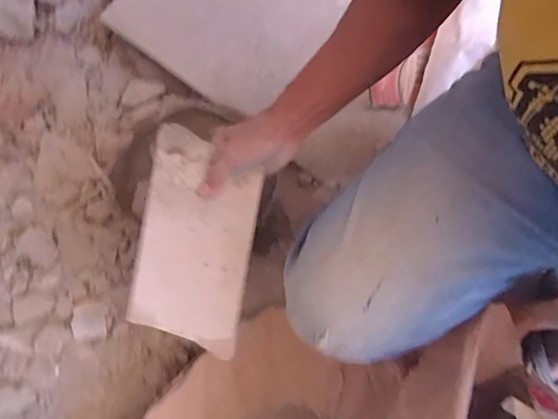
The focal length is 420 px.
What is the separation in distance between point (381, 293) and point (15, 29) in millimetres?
844

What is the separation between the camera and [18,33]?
2.601 feet

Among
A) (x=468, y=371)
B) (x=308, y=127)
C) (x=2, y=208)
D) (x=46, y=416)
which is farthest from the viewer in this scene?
(x=2, y=208)

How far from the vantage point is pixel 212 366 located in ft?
1.952

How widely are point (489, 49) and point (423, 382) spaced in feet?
1.910

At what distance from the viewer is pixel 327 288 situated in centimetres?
36.5

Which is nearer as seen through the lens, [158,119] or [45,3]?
[158,119]

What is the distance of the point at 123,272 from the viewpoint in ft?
2.302

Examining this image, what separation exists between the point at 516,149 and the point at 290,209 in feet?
1.445

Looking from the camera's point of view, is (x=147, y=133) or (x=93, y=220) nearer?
(x=147, y=133)

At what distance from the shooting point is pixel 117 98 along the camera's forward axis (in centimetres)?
82.9

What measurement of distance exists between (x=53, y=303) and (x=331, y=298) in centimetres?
54.8

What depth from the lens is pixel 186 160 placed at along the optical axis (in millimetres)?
464

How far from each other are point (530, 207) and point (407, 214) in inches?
4.17

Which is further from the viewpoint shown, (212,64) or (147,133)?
(212,64)

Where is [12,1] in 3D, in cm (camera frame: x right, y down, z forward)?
(-49.6, -38.6, 75.4)

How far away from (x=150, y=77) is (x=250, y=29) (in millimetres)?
219

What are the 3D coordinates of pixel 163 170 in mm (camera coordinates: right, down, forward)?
(-130, -44, 461)

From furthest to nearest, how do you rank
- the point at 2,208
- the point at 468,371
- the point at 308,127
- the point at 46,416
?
the point at 2,208 → the point at 46,416 → the point at 308,127 → the point at 468,371

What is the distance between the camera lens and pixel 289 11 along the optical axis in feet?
2.635

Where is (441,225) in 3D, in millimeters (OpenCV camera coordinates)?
(143, 14, 373)

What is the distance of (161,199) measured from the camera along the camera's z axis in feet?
1.527

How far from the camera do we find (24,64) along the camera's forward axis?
0.789 metres
